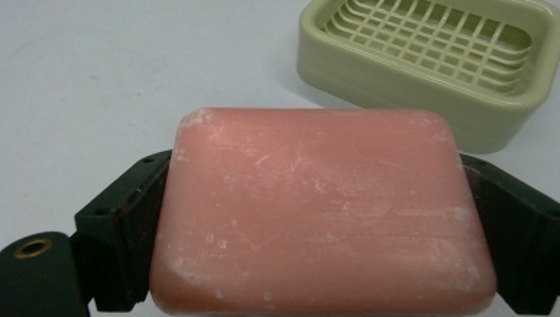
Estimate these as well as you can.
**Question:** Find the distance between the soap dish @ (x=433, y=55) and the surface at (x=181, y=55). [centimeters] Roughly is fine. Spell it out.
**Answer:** Fifteen centimetres.

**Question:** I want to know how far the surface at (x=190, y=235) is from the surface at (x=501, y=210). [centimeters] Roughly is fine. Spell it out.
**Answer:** Seven centimetres.

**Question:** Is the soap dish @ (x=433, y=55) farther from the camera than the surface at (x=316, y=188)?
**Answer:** Yep.

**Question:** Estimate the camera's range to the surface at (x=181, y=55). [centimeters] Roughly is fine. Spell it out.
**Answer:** Twenty-one centimetres.

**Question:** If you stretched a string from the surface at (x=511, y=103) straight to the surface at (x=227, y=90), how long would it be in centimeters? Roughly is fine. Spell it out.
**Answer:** Fourteen centimetres.

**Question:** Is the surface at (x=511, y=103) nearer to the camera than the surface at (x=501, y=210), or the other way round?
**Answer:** The surface at (x=501, y=210).

